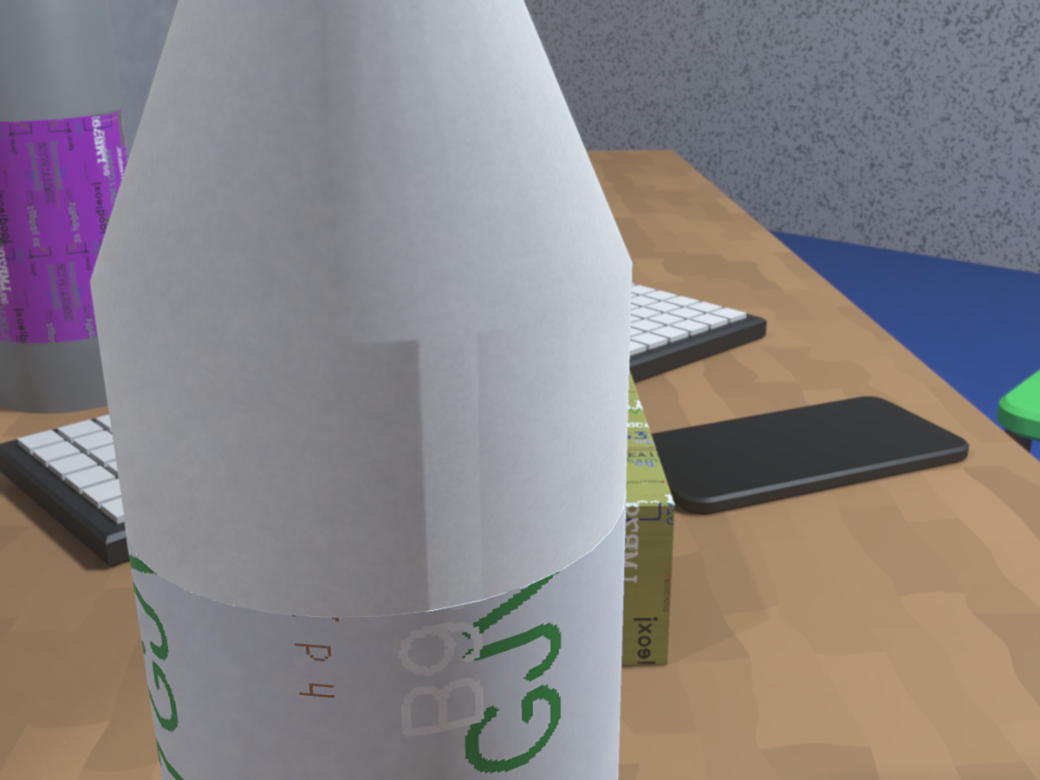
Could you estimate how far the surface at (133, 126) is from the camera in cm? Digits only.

361.8

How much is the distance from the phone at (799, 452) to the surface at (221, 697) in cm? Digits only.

42.2

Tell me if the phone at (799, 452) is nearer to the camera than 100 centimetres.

Yes

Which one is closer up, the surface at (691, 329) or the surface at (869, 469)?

surface at (869, 469)

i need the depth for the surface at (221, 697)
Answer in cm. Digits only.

15.1

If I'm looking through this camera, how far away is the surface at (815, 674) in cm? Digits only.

38.3

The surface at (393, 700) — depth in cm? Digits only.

14.6

